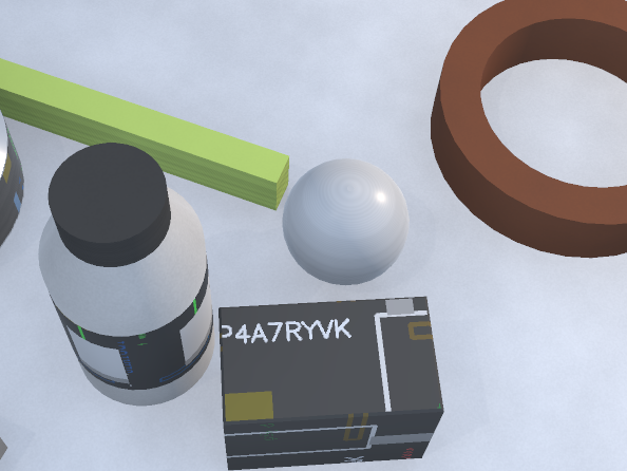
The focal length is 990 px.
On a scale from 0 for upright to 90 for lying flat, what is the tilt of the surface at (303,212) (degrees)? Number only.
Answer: 41
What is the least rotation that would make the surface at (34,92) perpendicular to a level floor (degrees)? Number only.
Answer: 89
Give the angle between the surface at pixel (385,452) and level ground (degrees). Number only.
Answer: 90
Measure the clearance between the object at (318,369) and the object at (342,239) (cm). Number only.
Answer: 1.9
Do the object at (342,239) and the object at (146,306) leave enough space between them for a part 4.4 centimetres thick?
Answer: no
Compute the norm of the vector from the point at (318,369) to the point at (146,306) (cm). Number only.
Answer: 5.3
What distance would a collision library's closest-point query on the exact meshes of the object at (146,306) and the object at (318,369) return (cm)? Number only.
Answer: 0.5
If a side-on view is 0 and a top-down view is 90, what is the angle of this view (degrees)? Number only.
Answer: 60
